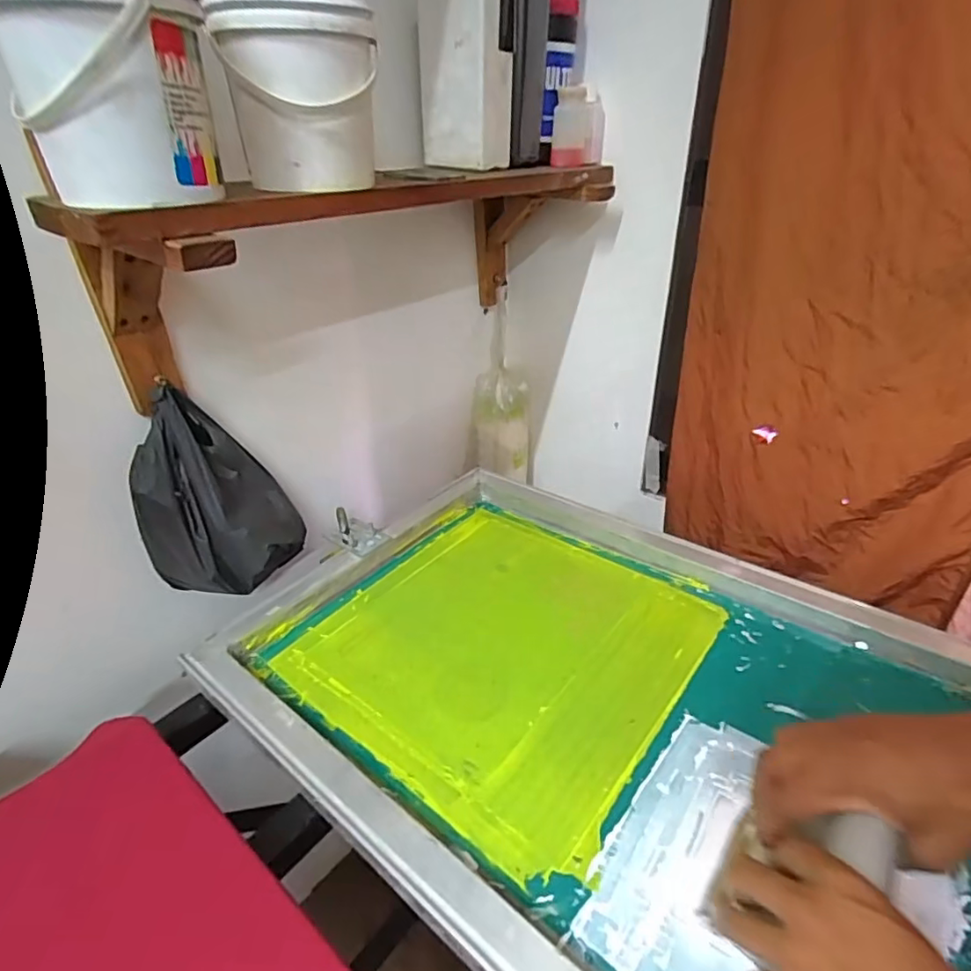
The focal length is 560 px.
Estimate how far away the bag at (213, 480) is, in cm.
61.4
